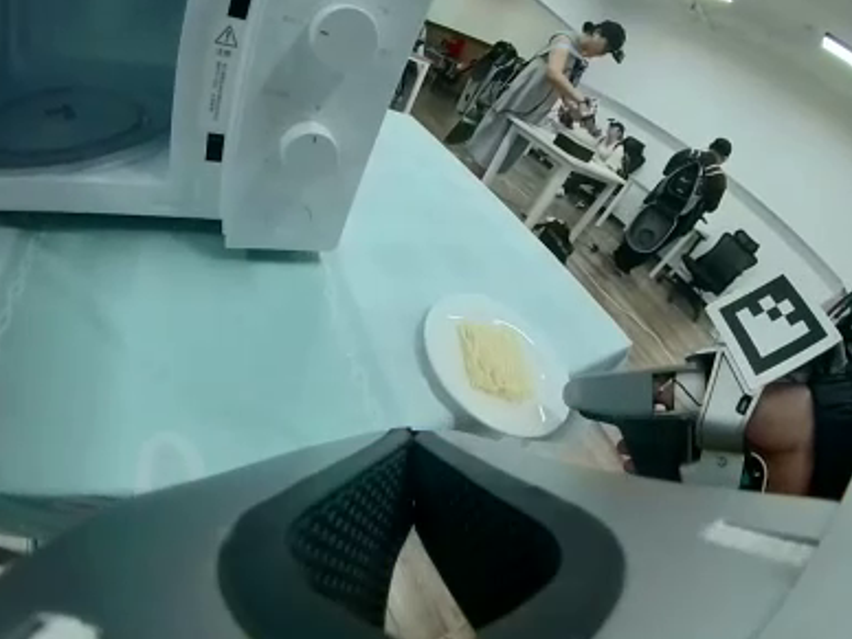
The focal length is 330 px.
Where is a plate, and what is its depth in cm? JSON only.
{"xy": [539, 416], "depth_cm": 25.1}
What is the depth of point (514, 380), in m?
0.271
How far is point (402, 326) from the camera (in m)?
0.279
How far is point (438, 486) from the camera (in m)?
0.089
